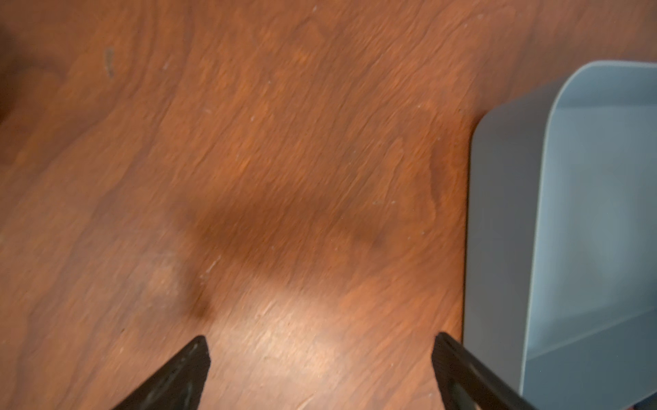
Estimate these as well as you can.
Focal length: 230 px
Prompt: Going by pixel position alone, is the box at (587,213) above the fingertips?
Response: Yes.

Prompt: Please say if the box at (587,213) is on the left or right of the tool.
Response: Right.

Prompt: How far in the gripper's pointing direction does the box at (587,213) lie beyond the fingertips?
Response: 8.3 centimeters.

